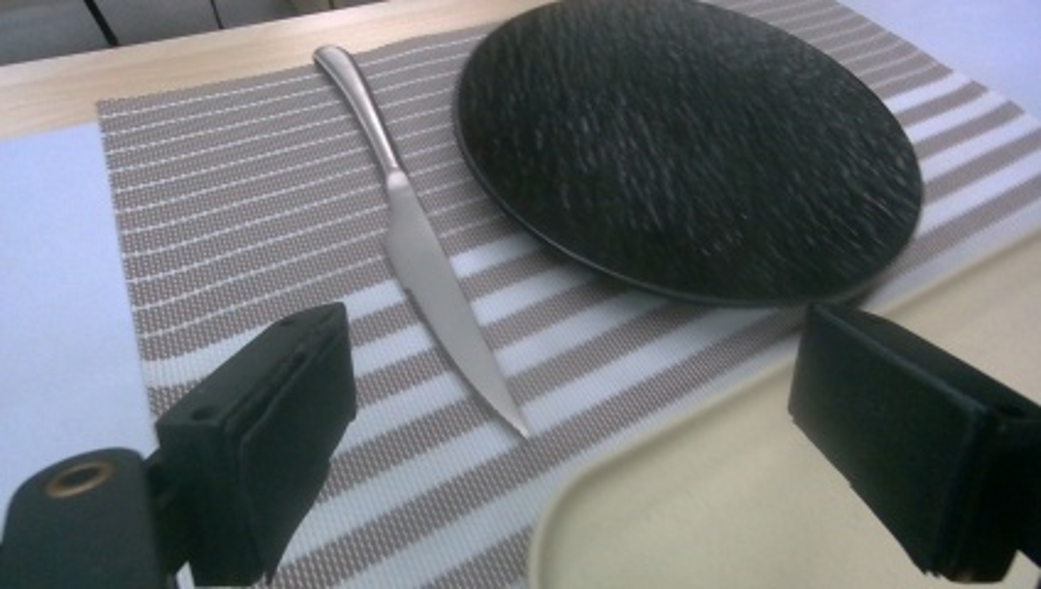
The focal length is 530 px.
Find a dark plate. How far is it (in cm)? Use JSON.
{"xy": [678, 141], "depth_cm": 24.9}
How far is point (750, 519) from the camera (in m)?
0.16
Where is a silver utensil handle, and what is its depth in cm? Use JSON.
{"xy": [335, 60], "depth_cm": 27.0}
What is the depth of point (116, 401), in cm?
16.3
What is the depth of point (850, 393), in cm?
8.2
